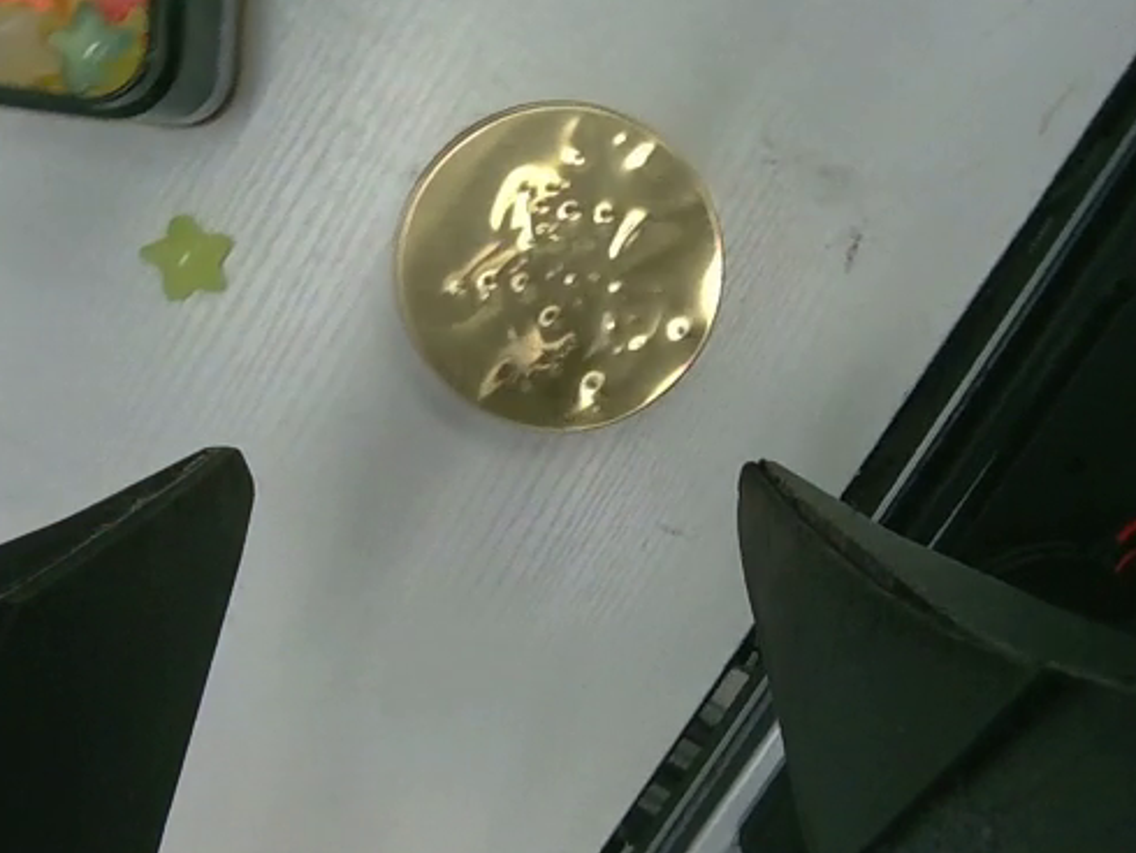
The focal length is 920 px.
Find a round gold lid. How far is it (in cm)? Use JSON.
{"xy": [559, 237], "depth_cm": 22.9}
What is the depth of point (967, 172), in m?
0.236
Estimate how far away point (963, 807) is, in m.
0.074
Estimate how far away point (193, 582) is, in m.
0.127
